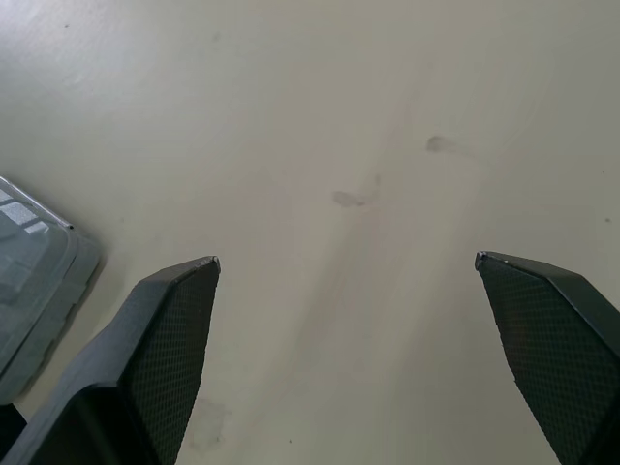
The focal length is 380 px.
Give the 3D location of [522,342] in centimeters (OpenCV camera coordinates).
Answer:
(4.5, 2.4, 8.1)

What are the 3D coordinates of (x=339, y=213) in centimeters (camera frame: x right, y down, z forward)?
(1.3, -0.9, 18.9)

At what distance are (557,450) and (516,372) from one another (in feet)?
0.06

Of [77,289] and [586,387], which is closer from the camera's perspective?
[586,387]

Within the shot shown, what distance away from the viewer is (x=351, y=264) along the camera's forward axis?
0.578ft

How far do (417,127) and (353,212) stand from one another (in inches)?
2.15

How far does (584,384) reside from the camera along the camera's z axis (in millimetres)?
63

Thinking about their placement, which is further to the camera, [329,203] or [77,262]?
[77,262]

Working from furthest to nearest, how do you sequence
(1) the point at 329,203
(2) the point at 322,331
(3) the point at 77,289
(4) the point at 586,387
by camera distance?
(3) the point at 77,289 > (1) the point at 329,203 > (2) the point at 322,331 > (4) the point at 586,387

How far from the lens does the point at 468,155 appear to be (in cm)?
17.6

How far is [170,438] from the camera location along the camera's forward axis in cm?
6.7

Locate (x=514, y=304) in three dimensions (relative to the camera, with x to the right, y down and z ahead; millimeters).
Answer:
(45, 16, 84)

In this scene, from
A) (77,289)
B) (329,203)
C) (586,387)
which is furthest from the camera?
(77,289)

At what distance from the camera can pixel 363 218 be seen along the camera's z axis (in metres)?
0.18

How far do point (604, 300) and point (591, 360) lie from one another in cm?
1.3

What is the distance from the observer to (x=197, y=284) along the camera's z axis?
0.275ft

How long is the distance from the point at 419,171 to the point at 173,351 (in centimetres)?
14.5

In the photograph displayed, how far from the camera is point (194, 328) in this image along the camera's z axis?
0.266ft

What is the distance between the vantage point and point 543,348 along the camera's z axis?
0.07 m

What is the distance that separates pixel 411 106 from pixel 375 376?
13.4 centimetres

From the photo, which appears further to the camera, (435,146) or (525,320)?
(435,146)

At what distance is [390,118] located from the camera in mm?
199
